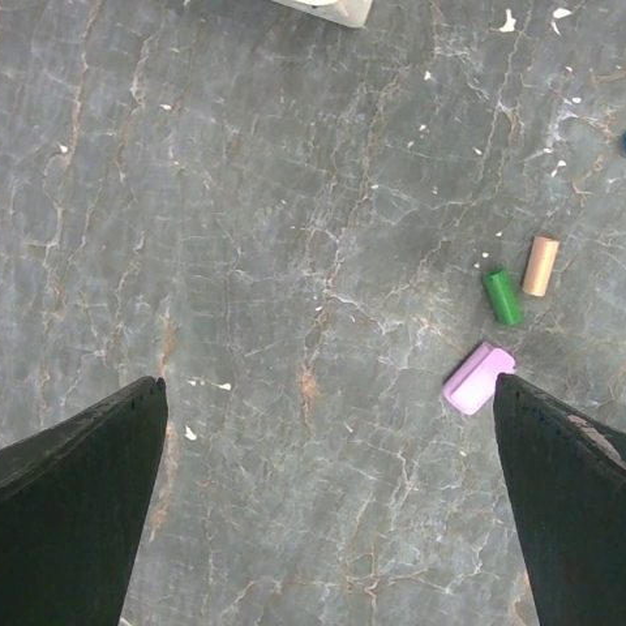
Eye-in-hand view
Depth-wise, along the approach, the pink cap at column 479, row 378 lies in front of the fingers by 0.09 m.
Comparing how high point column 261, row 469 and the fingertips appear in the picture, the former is lower.
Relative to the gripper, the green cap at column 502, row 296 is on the right.
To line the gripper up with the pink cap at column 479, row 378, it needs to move 0.08 m right.
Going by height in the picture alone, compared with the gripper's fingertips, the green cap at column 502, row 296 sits higher.
